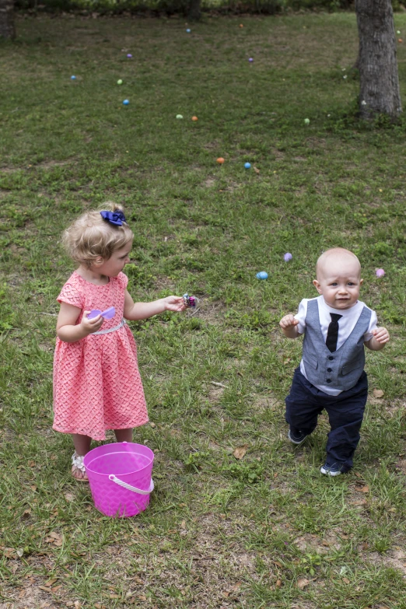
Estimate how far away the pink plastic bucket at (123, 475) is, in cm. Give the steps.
Edges: (118, 442), (118, 517)
True size ≈ 31.2 cm
Size in the image = 517 - 442 = 75 px
Focal length ≈ 630 px
Distance = focal length × true size / size in the image = 630 × 31.2 / 75 = 262.1 cm
